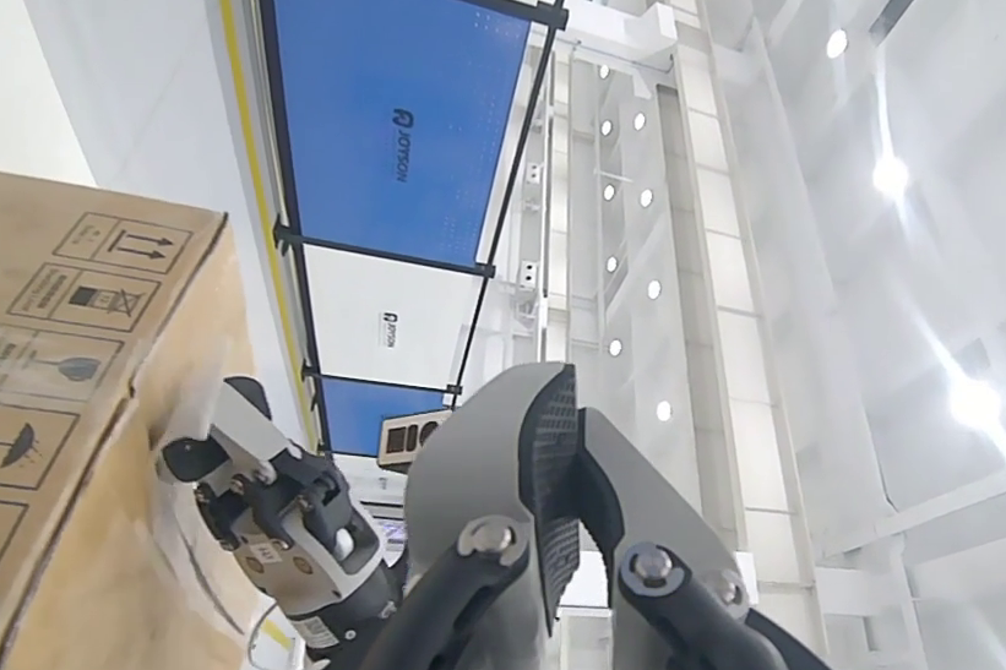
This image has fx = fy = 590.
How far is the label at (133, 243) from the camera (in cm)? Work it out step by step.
Actual size ~ 4.8 cm
Opposite edges: (68, 233), (182, 252)
Size in the image = sqrt((182 - 68)**2 + (252 - 233)**2) = 116 px
Depth = focal length * actual size / size in the image = 590 * 4.8 / 116 = 24.4 cm
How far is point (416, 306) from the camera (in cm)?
362.8
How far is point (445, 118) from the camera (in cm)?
252.0
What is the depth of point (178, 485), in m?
0.279
